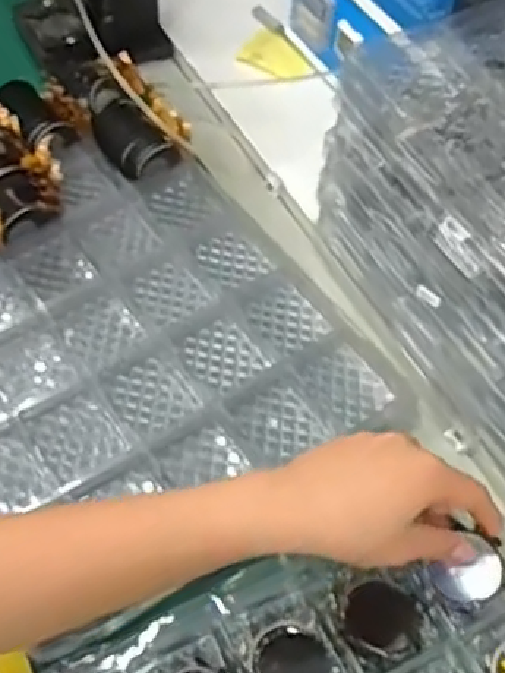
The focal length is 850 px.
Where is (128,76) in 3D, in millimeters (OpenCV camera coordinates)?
(-109, -226, 740)

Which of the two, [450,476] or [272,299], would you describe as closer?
[450,476]

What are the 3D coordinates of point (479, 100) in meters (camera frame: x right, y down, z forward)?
(0.149, -0.156, 0.565)

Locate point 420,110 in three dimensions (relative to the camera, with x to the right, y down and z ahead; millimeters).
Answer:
(113, -152, 574)

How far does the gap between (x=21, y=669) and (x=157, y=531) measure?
12.4 centimetres

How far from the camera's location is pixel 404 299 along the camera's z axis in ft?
1.93

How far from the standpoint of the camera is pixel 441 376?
0.58m

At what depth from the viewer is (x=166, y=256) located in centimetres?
66.1

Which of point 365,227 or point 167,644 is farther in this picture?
point 365,227

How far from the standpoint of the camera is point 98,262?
2.206ft

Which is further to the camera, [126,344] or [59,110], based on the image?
[59,110]

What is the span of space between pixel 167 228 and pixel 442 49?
251 mm

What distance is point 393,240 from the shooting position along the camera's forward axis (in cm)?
58.4

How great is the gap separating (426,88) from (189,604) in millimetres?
366

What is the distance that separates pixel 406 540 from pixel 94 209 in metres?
0.38

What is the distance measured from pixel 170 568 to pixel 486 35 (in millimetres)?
425

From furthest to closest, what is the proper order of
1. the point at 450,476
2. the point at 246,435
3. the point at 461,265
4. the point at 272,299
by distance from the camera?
1. the point at 272,299
2. the point at 246,435
3. the point at 461,265
4. the point at 450,476

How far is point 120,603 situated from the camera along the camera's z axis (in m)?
0.42

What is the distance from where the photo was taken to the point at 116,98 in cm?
72.0

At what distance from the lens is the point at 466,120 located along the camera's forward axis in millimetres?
564

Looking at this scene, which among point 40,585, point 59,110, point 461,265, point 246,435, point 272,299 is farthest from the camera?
point 59,110

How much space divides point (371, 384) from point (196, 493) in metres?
0.22

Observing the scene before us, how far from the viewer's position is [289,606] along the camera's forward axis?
1.647 ft
